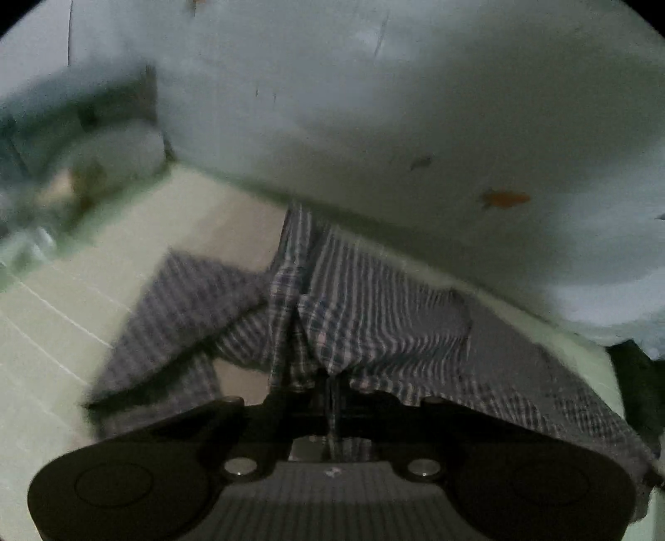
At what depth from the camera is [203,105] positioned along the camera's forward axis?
350 millimetres

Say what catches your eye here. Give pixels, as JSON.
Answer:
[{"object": "pale green bed", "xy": [62, 333]}]

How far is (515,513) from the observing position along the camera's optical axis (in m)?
0.04

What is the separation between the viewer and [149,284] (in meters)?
0.28

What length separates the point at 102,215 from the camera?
0.32 meters

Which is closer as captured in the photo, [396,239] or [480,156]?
[480,156]

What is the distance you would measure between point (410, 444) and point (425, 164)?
0.35m

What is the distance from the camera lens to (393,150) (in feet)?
1.13

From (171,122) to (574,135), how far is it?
553 millimetres

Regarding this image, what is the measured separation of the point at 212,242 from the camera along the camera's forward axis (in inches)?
13.59

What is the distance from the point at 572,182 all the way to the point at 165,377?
49.6 centimetres

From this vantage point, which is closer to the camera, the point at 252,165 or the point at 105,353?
the point at 105,353

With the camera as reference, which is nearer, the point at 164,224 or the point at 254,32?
the point at 254,32

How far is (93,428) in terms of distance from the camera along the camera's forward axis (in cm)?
16.9

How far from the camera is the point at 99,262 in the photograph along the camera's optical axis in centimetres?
27.2

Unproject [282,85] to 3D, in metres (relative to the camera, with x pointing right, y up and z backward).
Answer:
(-0.066, 0.245, -0.310)

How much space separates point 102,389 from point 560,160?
1.759 feet

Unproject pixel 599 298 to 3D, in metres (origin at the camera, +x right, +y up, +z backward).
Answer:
(0.487, -0.017, -0.419)
